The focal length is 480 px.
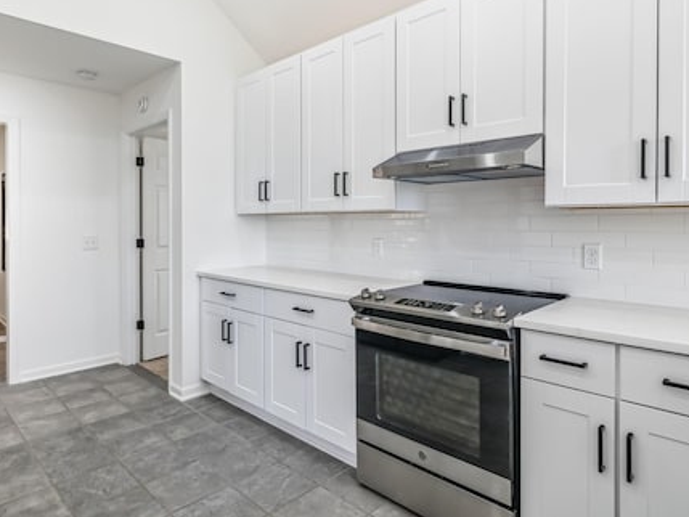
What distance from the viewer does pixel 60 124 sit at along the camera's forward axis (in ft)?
12.5

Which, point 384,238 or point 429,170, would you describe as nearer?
point 429,170

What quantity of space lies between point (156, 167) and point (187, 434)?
2.43m

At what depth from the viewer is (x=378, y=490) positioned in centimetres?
230

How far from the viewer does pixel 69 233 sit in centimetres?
394

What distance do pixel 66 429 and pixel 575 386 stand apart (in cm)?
284

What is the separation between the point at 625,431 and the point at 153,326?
3818mm

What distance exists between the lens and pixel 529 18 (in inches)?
78.3

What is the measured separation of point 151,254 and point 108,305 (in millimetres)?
574

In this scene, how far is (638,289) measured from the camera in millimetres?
2109

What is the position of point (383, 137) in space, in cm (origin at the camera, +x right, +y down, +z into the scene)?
(20, -66, 258)

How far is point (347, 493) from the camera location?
2.32 m

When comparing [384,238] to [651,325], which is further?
[384,238]

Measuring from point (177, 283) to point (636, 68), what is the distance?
2931 millimetres

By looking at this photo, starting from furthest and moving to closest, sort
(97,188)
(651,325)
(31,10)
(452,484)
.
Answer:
(97,188) → (31,10) → (452,484) → (651,325)

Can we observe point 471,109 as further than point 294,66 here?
No

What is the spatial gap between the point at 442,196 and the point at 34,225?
319cm

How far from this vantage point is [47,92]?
3.73 meters

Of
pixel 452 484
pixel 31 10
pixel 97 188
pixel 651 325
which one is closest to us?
pixel 651 325

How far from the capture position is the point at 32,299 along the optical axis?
3.78 meters

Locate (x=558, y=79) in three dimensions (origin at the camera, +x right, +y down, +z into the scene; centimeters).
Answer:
(85, -72, 194)

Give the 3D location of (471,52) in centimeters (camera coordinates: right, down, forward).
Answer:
(57, -94, 217)

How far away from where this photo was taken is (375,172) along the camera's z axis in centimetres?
246
